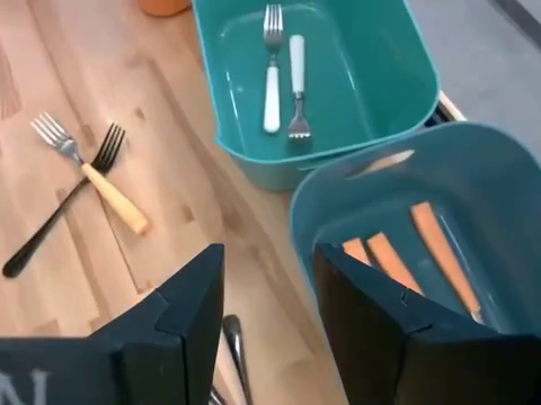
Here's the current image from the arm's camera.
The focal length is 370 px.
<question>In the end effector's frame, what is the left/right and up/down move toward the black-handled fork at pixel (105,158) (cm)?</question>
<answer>Left by 17.2 cm, down by 4.6 cm</answer>
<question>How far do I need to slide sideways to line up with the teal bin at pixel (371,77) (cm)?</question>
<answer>Right by 12.2 cm</answer>
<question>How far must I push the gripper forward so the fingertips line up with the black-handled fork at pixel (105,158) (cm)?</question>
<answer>About 32.0 cm</answer>
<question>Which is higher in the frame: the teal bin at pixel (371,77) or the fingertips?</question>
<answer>The teal bin at pixel (371,77)</answer>
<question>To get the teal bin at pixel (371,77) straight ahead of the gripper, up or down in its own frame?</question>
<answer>Up</answer>
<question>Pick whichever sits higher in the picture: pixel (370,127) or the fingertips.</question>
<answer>Pixel (370,127)</answer>
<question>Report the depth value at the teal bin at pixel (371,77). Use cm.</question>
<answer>About 38.4 cm</answer>
